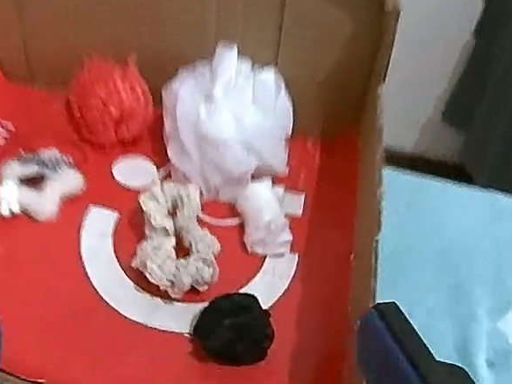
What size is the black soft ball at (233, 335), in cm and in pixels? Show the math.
True span ≈ 3.7 cm
Opposite edges: (233, 293), (233, 365)
Span in the image = 365 - 293 = 72 px
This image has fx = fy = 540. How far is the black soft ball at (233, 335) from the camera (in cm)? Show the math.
Distance from the camera = focal length × true span / span in the image = 540 × 3.7 / 72 = 27.8 cm
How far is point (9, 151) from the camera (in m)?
0.401
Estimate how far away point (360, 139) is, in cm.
37.1
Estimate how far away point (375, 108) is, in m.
0.328
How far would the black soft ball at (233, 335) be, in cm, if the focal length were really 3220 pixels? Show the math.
Distance from the camera = focal length × true span / span in the image = 3220 × 3.7 / 72 = 165.5 cm
